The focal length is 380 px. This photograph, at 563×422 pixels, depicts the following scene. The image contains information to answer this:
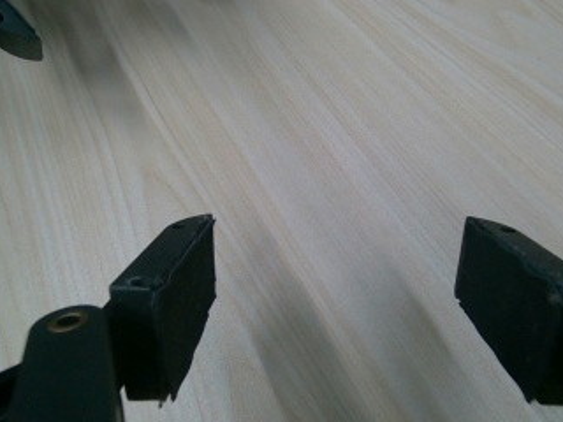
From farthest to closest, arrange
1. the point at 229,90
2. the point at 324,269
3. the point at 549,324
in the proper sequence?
the point at 229,90, the point at 324,269, the point at 549,324

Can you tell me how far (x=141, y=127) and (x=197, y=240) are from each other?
0.105m

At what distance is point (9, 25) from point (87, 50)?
0.229 ft

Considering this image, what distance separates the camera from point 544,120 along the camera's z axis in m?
0.146

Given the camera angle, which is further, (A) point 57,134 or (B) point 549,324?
(A) point 57,134

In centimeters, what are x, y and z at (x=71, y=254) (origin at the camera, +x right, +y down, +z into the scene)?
(-7.8, 1.6, 14.5)

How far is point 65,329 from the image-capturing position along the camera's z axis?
6.2 centimetres

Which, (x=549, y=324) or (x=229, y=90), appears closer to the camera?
(x=549, y=324)

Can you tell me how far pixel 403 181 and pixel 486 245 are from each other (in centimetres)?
6.3

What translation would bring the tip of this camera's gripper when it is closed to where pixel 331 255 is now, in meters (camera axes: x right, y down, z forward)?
(0.004, 0.009, 0.020)

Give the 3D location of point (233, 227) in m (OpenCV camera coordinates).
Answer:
(-0.018, 0.006, 0.142)

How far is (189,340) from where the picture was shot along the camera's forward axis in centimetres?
8.1

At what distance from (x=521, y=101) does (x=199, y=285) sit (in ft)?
0.485

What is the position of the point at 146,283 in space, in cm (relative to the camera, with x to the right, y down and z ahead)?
(-2.3, 1.3, 6.7)

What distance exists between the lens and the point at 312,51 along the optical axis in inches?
7.09

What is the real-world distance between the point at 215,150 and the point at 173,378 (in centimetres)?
10.4

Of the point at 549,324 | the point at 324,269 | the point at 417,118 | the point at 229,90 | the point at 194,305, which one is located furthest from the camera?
the point at 229,90

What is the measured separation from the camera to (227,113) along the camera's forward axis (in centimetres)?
16.8

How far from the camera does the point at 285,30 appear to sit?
18.9cm

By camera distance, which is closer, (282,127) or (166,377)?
(166,377)

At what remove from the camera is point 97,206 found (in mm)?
153

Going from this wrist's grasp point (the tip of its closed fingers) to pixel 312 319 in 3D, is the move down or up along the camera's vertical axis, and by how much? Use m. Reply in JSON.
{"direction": "down", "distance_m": 0.028}

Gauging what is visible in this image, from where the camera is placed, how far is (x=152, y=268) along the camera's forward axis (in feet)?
0.235

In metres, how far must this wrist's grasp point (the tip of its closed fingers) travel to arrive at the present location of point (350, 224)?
0.027

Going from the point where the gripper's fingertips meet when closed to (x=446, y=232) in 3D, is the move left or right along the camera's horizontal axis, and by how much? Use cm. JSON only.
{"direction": "right", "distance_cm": 4.3}

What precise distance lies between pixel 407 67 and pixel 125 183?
13.1cm

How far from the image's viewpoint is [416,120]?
0.505 feet
